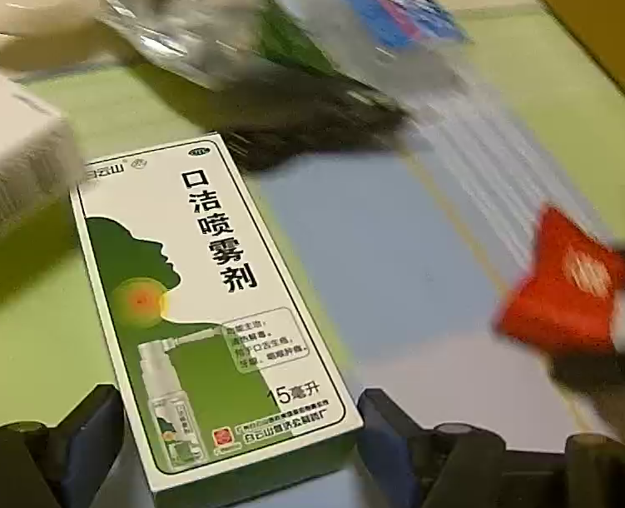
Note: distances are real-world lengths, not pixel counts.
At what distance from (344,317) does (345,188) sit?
0.059 m

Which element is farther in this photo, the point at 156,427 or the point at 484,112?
the point at 484,112

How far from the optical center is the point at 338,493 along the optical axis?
0.179 meters

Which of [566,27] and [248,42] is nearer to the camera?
[248,42]

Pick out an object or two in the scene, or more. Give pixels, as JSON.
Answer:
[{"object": "blue-lidded clear box", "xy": [389, 1]}]

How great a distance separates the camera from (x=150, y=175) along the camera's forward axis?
0.184 m

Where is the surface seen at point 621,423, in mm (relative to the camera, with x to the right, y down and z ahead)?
(118, 63, 208)

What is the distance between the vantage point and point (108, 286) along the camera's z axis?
0.158m

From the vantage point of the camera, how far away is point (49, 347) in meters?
0.186

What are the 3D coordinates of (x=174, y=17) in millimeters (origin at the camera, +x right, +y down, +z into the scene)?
(-56, -99, 243)

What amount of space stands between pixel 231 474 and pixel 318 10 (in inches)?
9.89

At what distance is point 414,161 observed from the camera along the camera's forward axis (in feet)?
0.867

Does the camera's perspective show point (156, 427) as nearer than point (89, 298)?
Yes

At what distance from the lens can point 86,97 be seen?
252 millimetres

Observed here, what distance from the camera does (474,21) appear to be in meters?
0.343

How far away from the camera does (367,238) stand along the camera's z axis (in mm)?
236

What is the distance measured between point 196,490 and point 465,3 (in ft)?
1.061
